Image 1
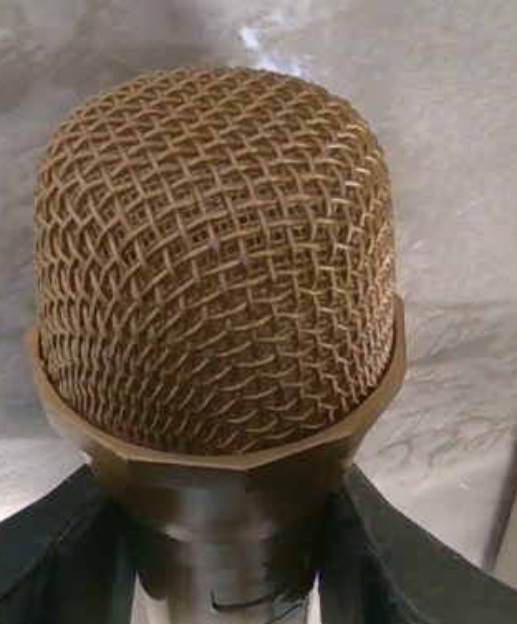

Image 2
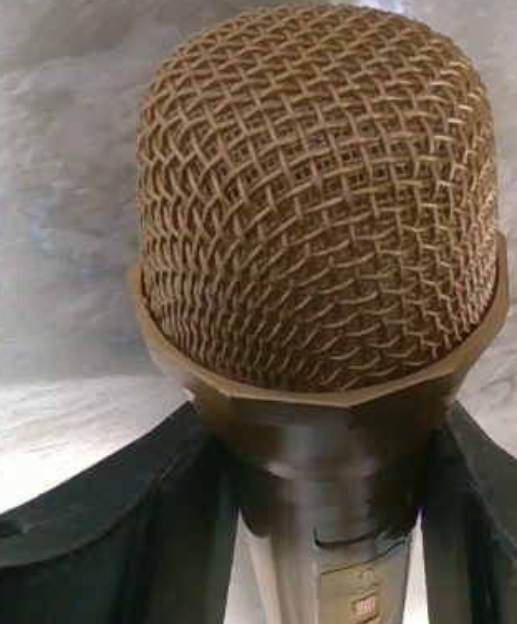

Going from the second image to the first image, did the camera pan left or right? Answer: right
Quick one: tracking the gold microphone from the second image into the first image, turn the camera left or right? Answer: left
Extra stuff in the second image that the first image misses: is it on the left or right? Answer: left
